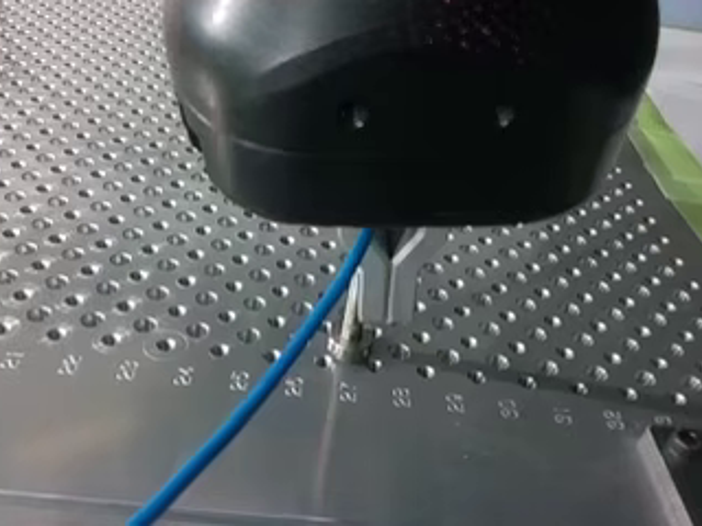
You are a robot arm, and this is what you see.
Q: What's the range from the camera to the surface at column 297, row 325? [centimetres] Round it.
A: The surface at column 297, row 325 sits about 27 centimetres away.
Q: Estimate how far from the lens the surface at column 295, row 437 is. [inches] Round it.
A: It's about 9 inches away.
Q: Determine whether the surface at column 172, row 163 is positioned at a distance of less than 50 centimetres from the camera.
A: Yes.
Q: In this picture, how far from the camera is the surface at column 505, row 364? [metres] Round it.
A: The surface at column 505, row 364 sits about 0.27 metres away.
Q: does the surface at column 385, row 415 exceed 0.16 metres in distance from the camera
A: Yes.
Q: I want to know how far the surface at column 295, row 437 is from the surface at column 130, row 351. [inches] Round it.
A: Looks like 3 inches.
